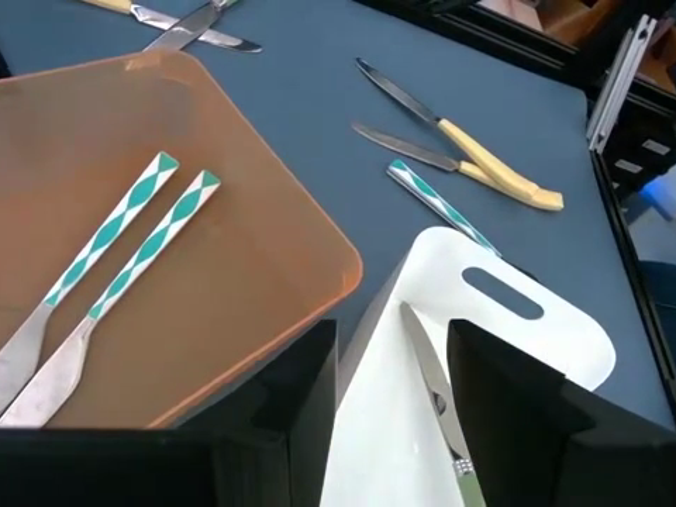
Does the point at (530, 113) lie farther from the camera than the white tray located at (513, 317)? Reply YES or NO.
YES.
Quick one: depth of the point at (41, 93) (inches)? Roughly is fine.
9
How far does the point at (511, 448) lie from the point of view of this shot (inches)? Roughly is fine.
3
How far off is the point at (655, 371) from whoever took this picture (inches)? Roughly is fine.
15
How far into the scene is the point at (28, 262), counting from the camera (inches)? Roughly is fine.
10
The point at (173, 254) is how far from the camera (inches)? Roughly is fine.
11
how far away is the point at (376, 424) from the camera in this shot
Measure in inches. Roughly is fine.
11
